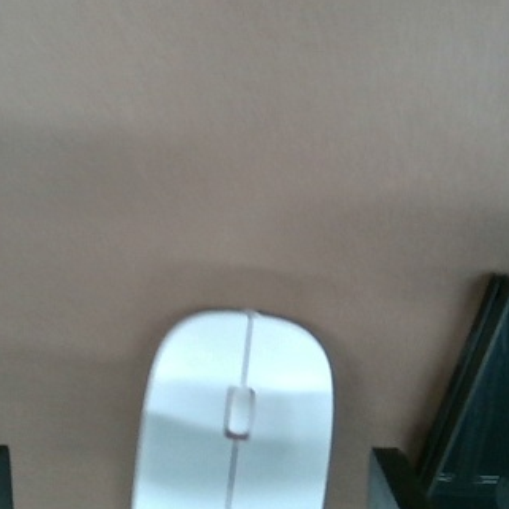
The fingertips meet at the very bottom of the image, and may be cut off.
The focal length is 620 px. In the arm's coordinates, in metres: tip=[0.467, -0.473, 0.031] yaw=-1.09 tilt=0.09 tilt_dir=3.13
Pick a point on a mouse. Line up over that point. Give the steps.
Mouse: at (232, 462)
Spot straight below the gripper: (196, 455)
Error right in the image ≈ 0.010 m
Error up in the image ≈ -0.002 m
Image right, in the arm's axes = (cos(yaw), sin(yaw)) = (cos(-1.09), sin(-1.09)) = (0.462, -0.887)
Image up, in the arm's axes = (-sin(yaw), cos(yaw)) = (0.887, 0.462)
Move = error right × image right + error up × image up = 0.010 × (0.462, -0.887) + (-0.002) × (0.887, 0.462) = (0.003, -0.010) m
Goal = tip + move = (0.467, -0.473) + (0.003, -0.010) = (0.470, -0.483) m
Distance to move = √(0.003² + (-0.010)²) = 0.010 m
Lined up before the move (within 0.02 m)? 0.010 < 0.02, so yes
